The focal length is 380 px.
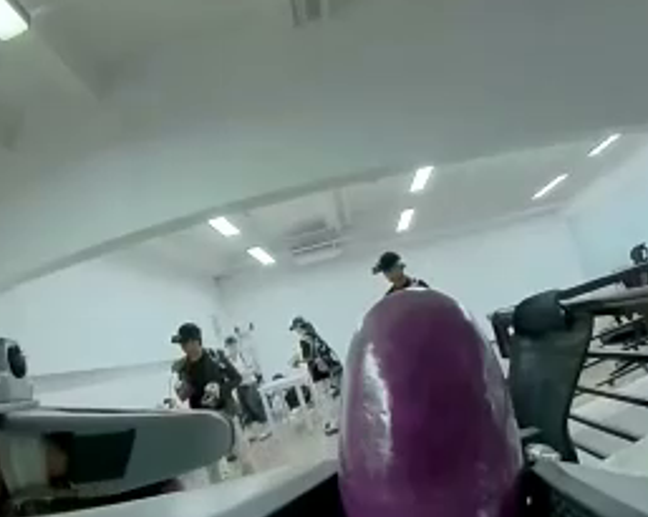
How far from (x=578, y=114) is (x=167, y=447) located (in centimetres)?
199.0

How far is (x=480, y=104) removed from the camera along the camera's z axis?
1.54m

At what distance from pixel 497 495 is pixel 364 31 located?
1.87 meters

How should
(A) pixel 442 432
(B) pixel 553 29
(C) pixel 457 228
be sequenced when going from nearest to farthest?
(A) pixel 442 432 < (B) pixel 553 29 < (C) pixel 457 228

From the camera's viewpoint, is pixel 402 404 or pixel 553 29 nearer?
pixel 402 404

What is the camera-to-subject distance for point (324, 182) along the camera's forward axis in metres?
1.64

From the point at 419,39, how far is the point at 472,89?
1.097 ft

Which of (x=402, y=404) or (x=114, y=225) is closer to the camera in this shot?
(x=402, y=404)

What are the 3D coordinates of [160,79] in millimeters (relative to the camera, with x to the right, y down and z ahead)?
(-793, -817, 1747)

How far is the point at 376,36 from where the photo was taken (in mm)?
1594

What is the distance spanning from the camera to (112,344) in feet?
10.26

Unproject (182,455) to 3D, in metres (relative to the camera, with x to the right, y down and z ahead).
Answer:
(-0.068, 0.087, 0.166)

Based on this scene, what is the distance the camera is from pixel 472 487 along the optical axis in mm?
74

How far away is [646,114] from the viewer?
56.53 inches

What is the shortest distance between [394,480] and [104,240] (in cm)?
190.5

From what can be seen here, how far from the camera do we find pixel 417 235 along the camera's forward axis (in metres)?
3.80

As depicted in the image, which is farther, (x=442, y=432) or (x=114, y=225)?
(x=114, y=225)

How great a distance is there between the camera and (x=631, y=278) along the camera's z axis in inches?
61.67

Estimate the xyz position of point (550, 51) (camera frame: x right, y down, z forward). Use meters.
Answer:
(1.012, -1.030, 1.480)

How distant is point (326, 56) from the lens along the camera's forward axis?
1628 mm

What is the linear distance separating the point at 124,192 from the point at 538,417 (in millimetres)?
1840

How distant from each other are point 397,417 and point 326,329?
385.7 centimetres

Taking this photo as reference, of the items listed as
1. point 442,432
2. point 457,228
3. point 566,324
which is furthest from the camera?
point 457,228
